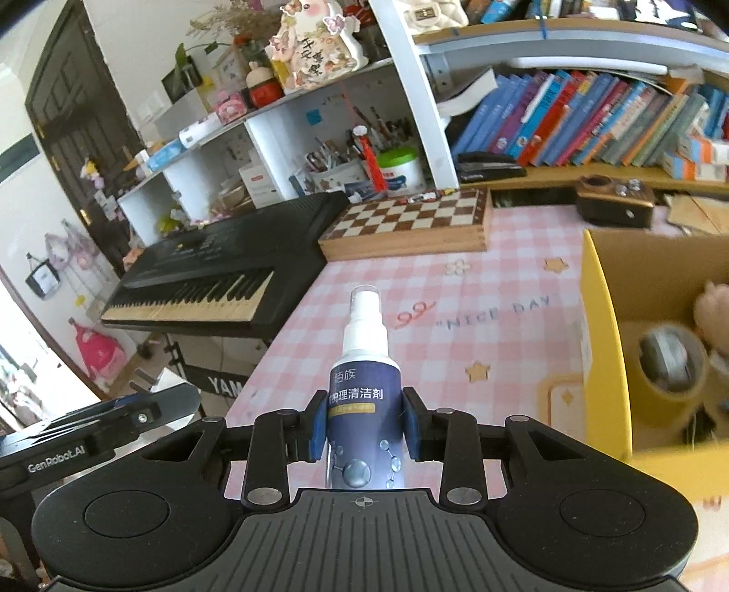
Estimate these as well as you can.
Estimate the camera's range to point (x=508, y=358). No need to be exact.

329 mm

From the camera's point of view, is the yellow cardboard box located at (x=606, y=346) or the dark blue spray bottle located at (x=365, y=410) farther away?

the yellow cardboard box

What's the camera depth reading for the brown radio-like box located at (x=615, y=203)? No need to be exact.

385 mm

